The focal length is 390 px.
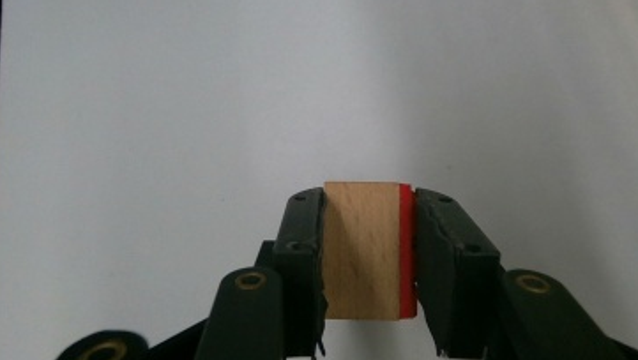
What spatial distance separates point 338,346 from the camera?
0.13 m

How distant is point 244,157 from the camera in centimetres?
14.8

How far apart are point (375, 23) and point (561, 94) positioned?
0.257 feet

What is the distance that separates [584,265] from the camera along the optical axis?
12.8cm

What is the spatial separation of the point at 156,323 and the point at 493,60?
16.1cm

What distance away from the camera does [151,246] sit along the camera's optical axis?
0.462 ft

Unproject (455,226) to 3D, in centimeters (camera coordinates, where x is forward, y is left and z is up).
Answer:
(7.5, -2.7, -0.9)

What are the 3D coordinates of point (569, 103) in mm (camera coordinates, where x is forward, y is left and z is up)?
(145, -97, 30)

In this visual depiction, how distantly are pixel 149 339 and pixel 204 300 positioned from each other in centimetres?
2.2

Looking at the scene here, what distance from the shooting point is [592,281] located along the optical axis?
12.6 cm

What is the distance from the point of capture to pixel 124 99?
0.16 m

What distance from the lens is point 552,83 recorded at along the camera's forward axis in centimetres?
14.8

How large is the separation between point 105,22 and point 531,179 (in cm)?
18.7

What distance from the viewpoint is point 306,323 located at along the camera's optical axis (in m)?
0.07

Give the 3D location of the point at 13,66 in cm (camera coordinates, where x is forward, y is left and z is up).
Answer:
(16.8, 13.0, 4.8)

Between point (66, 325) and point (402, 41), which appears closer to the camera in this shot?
point (66, 325)

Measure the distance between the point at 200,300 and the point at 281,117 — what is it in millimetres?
74

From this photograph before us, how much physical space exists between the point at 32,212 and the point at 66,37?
0.253 feet

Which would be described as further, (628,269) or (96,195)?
(96,195)

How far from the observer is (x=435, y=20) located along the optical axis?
15.9 cm

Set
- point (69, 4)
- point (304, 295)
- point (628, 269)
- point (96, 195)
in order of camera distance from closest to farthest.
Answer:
point (304, 295) → point (628, 269) → point (96, 195) → point (69, 4)

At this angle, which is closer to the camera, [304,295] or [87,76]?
[304,295]

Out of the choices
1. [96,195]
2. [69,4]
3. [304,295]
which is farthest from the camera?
[69,4]
